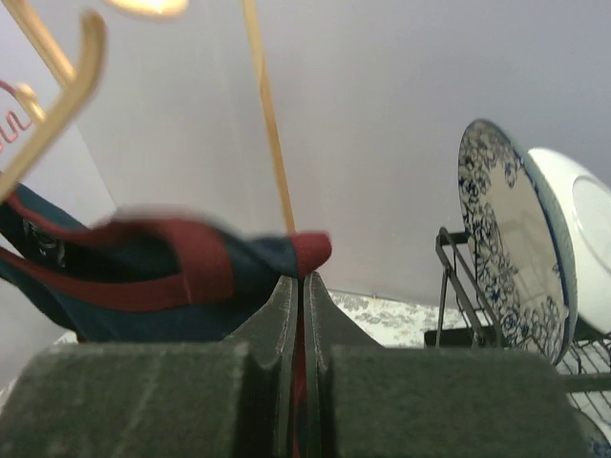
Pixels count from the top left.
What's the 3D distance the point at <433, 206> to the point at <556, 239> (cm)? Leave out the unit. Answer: 36.5
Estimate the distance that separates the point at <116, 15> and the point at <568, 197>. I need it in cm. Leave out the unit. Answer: 71.8
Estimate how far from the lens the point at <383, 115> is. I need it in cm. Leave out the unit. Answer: 55.6
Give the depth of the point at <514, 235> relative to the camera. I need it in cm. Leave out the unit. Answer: 32.9
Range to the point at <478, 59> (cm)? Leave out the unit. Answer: 47.2
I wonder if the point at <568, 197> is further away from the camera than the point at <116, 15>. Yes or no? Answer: No.
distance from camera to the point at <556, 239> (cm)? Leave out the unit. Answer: 24.1
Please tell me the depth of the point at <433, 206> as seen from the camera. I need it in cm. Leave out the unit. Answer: 60.0
